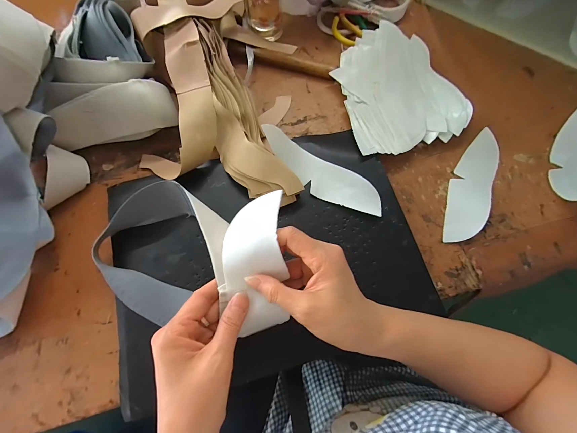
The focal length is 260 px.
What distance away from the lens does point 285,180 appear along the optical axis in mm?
359

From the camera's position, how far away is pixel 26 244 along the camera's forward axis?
33.5 centimetres

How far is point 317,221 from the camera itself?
14.77 inches

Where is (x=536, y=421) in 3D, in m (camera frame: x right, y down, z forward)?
(0.221, 0.183, 0.228)

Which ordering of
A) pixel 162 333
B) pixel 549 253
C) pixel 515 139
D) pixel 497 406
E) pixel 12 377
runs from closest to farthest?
pixel 162 333
pixel 497 406
pixel 12 377
pixel 549 253
pixel 515 139

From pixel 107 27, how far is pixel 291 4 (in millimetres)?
330

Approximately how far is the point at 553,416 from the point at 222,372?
0.934ft

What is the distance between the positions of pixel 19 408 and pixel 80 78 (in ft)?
1.46

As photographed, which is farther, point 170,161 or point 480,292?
point 170,161

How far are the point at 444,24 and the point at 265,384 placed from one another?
29.09 inches

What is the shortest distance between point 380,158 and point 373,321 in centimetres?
26.6

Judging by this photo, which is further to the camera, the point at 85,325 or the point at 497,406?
the point at 85,325

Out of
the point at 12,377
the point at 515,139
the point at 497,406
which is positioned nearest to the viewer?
the point at 497,406

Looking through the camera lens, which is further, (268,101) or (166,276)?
(268,101)

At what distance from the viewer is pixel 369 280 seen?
0.35m

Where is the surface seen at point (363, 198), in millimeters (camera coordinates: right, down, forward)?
(109, -26, 373)

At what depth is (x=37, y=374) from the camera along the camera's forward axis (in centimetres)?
32.8

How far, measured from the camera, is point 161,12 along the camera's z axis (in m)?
0.42

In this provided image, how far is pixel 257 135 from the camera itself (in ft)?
1.29

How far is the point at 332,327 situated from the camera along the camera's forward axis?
0.21 meters

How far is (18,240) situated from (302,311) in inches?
15.07

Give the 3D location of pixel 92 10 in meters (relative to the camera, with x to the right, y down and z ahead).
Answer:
(-0.314, -0.331, 0.410)

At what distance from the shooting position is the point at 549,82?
458 mm
